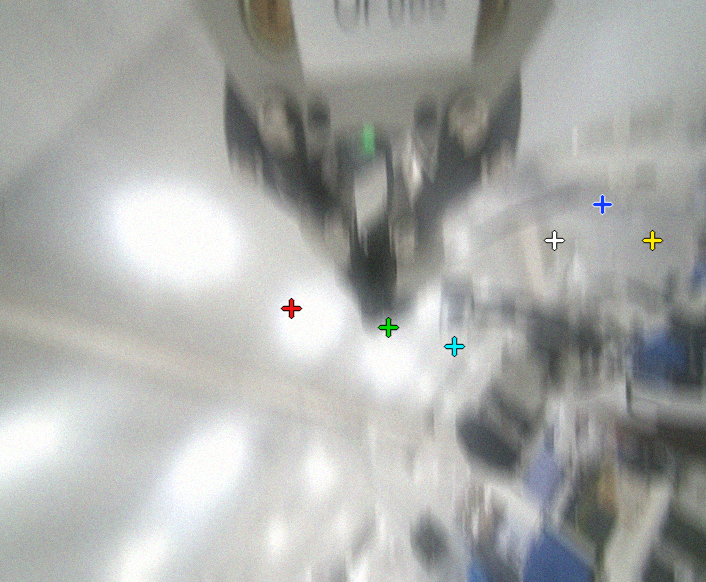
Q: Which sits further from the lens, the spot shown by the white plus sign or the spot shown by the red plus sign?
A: The spot shown by the white plus sign
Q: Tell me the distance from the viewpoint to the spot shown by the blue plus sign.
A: 39 cm
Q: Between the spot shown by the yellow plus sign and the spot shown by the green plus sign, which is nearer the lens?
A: The spot shown by the yellow plus sign
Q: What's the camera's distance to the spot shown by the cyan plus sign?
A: 587 cm
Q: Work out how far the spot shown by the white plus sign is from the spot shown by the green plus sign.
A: 401 cm
